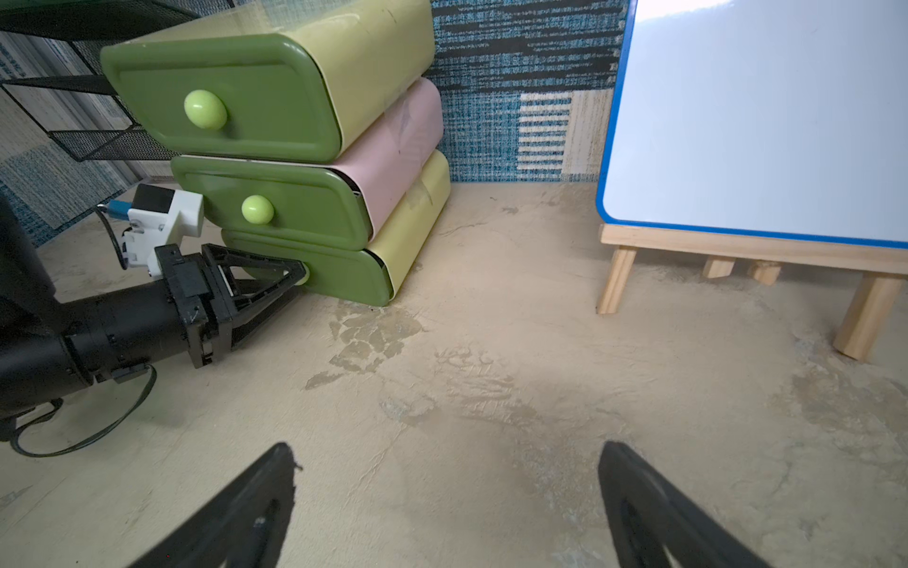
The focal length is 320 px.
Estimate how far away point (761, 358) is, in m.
0.265
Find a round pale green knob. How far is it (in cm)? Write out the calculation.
Location: (206, 111)
Edge pixels: (192, 123), (218, 97)
Size in the image = sqrt((218 - 192)**2 + (123 - 97)**2) = 37 px
Actual size ~ 2.5 cm
Depth = focal length * actual size / size in the image = 320 * 2.5 / 37 = 21.6 cm
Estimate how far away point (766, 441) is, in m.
0.224
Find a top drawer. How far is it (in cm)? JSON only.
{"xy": [291, 79], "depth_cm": 20.4}
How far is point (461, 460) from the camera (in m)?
0.236
